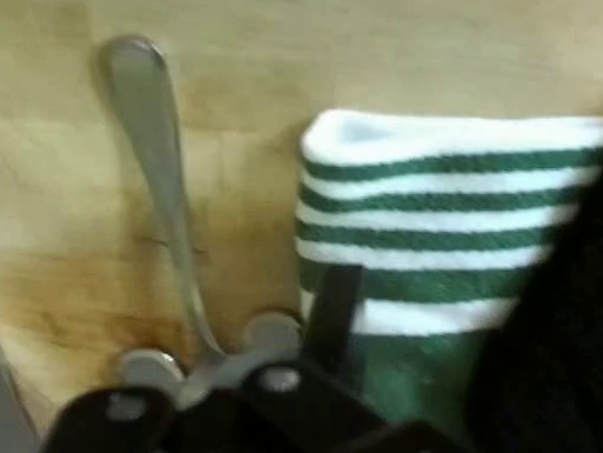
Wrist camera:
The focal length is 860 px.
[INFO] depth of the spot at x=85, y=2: 0.268 meters
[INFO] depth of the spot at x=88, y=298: 0.310 meters
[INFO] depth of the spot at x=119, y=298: 0.308 meters
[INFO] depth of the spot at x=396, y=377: 0.285 meters
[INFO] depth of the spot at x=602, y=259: 0.250 meters
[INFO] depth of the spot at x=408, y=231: 0.264 meters
